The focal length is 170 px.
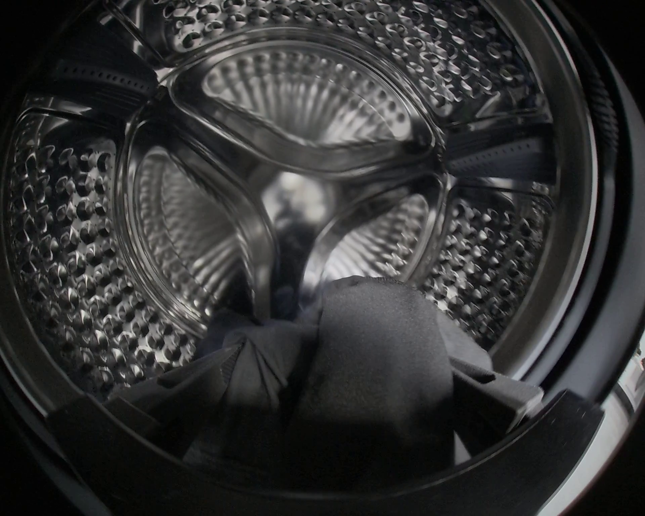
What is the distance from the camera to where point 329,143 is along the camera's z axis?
0.579 feet

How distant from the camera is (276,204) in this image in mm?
188

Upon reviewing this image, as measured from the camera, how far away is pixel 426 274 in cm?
28.0

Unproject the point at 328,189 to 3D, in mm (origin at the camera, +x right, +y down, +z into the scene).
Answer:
(8, -78, 193)

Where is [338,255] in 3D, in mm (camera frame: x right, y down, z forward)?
(23, -3, 240)

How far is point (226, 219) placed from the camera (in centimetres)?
19.1

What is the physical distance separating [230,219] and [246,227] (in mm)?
24

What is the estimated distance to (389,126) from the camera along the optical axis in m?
0.20

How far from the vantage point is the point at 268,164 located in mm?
169

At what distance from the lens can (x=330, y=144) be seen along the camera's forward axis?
17.7 cm

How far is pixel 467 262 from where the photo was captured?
0.695 feet

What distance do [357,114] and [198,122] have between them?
0.636ft

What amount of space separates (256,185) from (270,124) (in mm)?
71

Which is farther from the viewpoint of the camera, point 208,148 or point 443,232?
point 443,232

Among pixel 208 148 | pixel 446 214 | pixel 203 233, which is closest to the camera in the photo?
pixel 208 148

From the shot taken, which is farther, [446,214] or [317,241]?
[446,214]

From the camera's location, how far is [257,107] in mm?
152

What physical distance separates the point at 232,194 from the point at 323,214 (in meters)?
0.10

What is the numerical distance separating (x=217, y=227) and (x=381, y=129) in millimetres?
252

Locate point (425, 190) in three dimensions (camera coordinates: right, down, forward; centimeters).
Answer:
(16.2, -10.5, 23.9)

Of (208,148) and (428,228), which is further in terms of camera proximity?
(428,228)

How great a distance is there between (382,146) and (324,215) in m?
0.12

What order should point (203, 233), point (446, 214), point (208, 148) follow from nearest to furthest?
point (208, 148)
point (203, 233)
point (446, 214)
